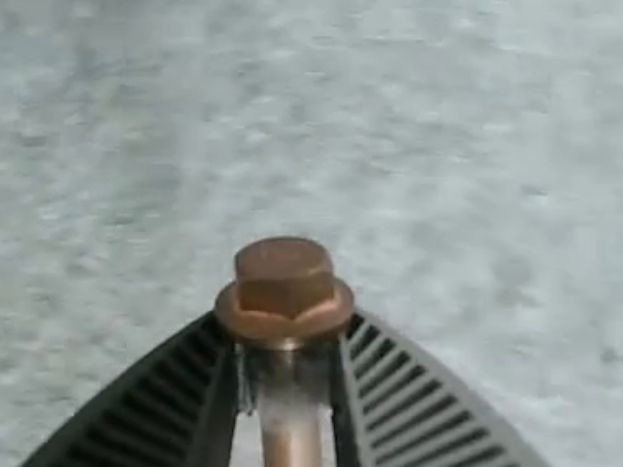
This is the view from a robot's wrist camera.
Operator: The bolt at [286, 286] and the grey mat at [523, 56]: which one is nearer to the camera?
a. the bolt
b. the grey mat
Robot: a.
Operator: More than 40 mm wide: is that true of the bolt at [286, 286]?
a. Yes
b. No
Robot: b.
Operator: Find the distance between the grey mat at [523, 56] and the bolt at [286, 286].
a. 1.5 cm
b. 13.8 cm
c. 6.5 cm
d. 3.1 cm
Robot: b.
